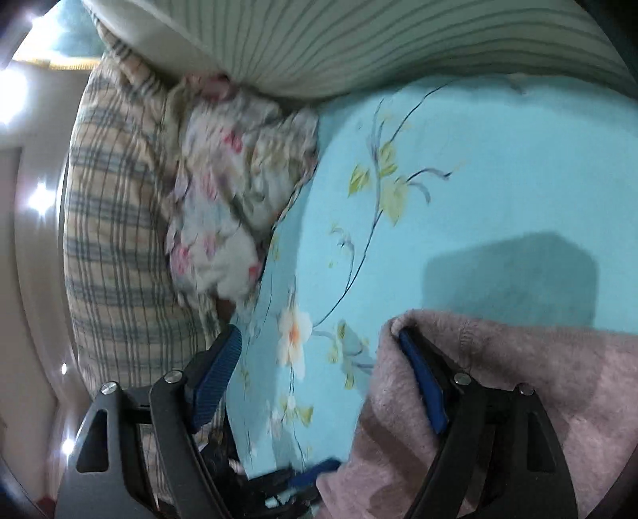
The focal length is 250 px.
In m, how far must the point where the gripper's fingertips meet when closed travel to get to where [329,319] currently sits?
0.08

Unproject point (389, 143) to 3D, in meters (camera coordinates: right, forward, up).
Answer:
(0.047, 0.141, 0.078)

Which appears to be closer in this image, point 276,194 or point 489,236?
point 489,236

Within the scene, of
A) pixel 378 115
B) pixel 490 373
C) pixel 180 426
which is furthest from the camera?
pixel 378 115

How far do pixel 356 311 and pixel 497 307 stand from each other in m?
0.11

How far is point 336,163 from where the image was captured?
0.21m

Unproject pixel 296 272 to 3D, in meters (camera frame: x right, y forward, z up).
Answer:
(-0.024, 0.281, -0.009)

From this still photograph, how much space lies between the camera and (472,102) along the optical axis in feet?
0.27

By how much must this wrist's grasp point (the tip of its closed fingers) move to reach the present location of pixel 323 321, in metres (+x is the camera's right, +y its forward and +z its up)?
(0.005, 0.088, -0.014)

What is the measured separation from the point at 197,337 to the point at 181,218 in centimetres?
26.7

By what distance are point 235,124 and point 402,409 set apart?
35.3 centimetres

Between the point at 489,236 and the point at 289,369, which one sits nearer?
the point at 489,236

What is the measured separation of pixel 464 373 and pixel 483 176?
82mm

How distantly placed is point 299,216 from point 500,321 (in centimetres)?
24.2

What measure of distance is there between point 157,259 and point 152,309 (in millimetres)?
96

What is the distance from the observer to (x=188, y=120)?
28.9 centimetres

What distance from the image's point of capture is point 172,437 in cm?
4.4

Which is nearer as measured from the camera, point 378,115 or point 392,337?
point 392,337

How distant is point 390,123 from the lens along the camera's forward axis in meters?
0.14

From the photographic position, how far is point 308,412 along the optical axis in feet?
0.73

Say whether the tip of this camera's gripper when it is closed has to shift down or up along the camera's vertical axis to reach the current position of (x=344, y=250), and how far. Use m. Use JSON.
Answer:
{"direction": "up", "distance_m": 0.048}

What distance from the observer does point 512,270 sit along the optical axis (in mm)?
74

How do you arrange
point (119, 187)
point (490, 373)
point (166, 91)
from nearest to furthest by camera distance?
point (490, 373) < point (166, 91) < point (119, 187)

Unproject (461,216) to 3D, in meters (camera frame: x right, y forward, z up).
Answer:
(0.067, 0.099, 0.023)

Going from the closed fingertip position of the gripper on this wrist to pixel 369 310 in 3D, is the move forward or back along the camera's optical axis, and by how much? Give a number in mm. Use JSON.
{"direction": "forward", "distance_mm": 30}

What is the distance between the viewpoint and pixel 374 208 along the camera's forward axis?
158mm

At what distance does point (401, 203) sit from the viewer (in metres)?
0.14
